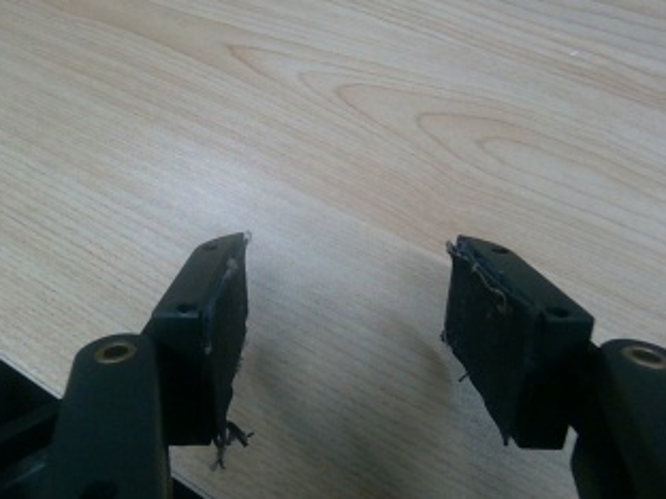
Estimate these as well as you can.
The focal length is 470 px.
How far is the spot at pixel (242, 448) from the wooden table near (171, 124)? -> 4.1 in.
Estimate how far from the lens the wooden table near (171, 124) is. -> 5.9 in.
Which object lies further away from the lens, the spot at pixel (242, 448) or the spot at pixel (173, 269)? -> The spot at pixel (173, 269).
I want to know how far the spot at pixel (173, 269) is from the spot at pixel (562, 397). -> 3.7 in.
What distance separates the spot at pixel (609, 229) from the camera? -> 5.4 in.
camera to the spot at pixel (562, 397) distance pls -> 2.9 in.
